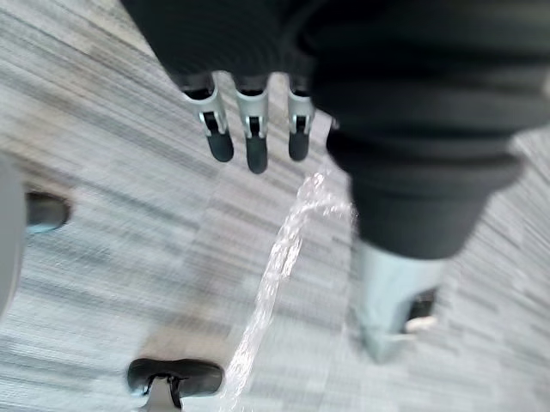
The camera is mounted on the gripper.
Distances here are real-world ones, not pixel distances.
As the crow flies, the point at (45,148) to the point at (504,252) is 1606 mm.
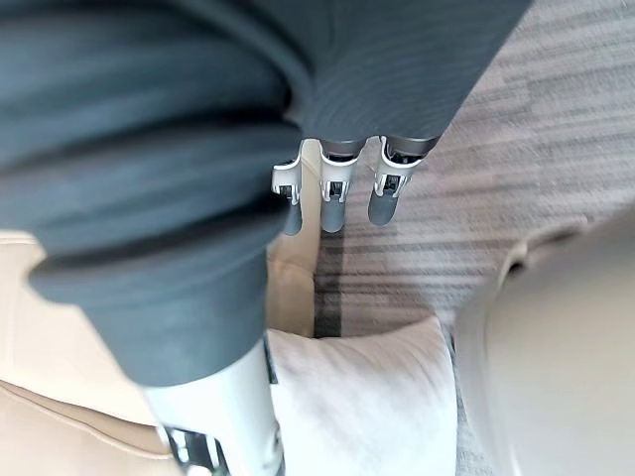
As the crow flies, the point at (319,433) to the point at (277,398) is 54 mm.
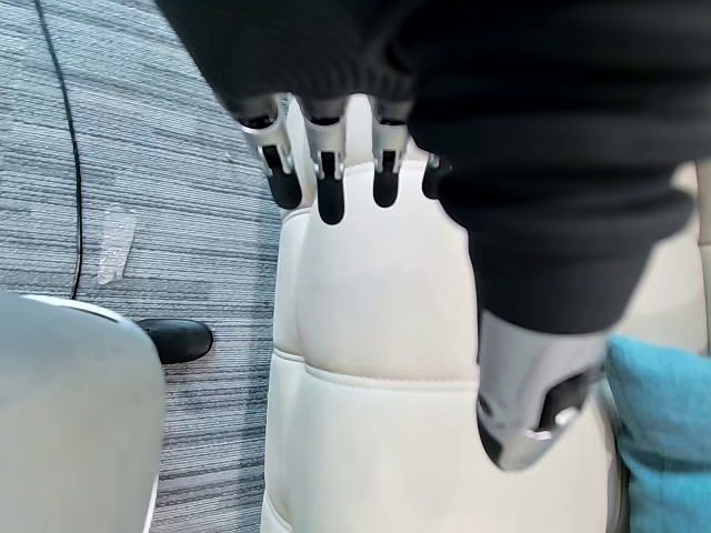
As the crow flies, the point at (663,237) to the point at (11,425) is 228 mm.
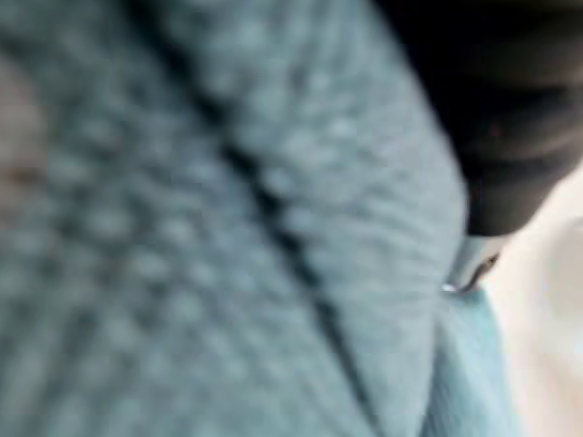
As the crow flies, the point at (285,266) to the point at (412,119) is 41 mm.
